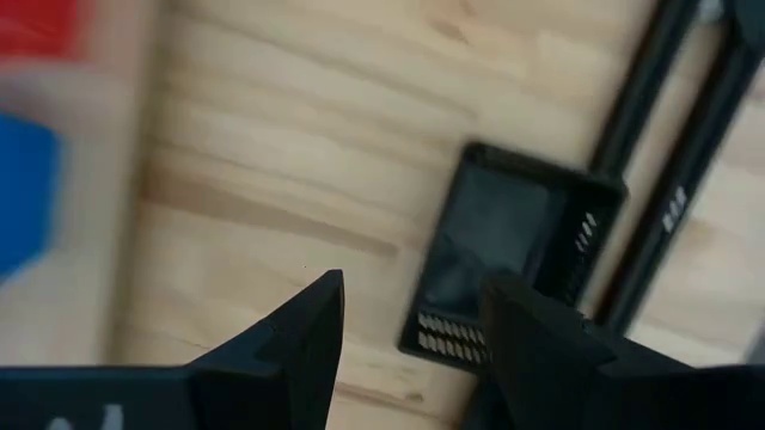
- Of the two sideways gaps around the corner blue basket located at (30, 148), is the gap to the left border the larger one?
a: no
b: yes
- a
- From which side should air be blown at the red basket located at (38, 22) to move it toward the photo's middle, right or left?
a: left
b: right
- a
